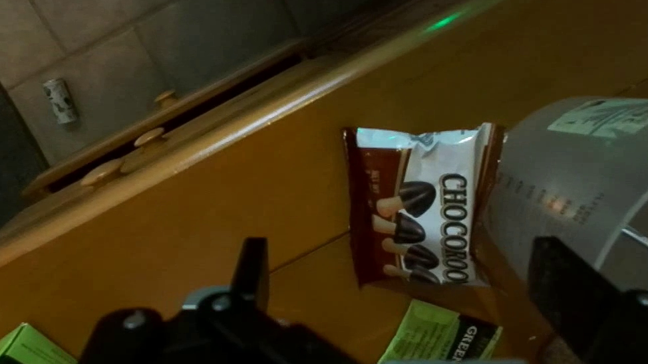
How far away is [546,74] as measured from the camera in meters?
0.285

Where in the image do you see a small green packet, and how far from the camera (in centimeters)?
(432, 336), 32.5 centimeters

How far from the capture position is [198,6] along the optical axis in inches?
42.13

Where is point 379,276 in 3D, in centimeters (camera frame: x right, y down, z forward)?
(3.3, 5.7, 29.4)

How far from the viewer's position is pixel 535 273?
15.7 cm

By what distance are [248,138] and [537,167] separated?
148mm

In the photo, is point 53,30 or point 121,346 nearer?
point 121,346

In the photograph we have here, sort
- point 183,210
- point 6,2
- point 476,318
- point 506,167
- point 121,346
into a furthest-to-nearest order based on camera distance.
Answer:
point 6,2
point 476,318
point 183,210
point 506,167
point 121,346

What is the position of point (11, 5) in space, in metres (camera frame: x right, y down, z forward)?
(-0.655, -0.370, 1.012)

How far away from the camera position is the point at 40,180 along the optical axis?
32.92 inches

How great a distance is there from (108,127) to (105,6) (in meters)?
0.262

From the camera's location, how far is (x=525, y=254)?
0.747 ft

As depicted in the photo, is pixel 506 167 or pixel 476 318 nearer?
pixel 506 167

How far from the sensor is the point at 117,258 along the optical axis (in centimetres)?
27.9

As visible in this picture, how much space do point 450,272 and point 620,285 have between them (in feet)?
0.357

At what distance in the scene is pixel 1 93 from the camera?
3.434ft

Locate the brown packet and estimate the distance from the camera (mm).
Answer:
[412,216], 266 mm

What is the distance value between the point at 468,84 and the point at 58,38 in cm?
103.9

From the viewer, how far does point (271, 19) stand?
1101 mm
